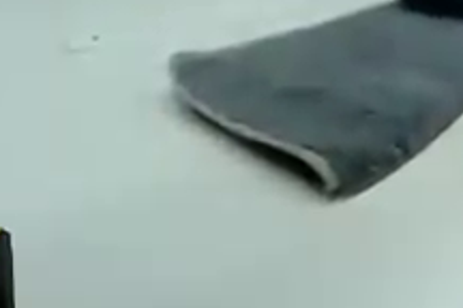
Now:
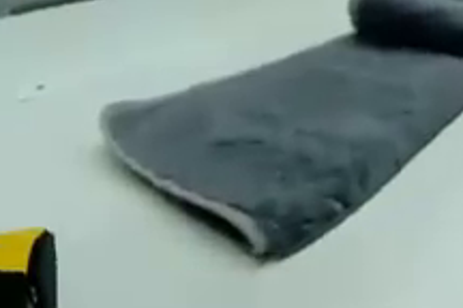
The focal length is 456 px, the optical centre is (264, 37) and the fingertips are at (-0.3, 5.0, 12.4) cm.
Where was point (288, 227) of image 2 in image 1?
[354, 168]
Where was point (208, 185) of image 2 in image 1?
[278, 128]
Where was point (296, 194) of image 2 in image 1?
[359, 140]
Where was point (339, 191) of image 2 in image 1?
[399, 139]
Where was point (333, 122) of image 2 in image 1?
[388, 79]
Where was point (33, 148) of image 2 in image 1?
[96, 95]
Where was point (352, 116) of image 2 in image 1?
[405, 75]
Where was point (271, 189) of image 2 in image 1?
[335, 134]
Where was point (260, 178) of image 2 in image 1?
[324, 124]
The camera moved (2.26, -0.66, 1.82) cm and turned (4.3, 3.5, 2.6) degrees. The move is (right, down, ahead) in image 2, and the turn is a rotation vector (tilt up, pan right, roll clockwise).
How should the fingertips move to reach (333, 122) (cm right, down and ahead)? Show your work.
Match in image 1: (388, 79)
Lens distortion: too large to triangulate
Depth ≈ 27.6 cm
Right of the camera ≈ 4.2 cm
Down from the camera ≈ 5.3 cm
From the fingertips = (right, down, depth) − fingertips = (4.2, 5.3, 27.6) − (-0.3, 5.0, 12.4) = (4.5, 0.3, 15.2) cm
Between the fingers? no
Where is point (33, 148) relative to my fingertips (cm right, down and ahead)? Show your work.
Match in image 1: (96, 95)
Lens distortion: too large to triangulate
Depth ≈ 27.9 cm
Right of the camera ≈ -16.0 cm
Down from the camera ≈ 7.7 cm
From the fingertips = (right, down, depth) − fingertips = (-16.0, 7.7, 27.9) − (-0.3, 5.0, 12.4) = (-15.7, 2.7, 15.5) cm
Between the fingers? no
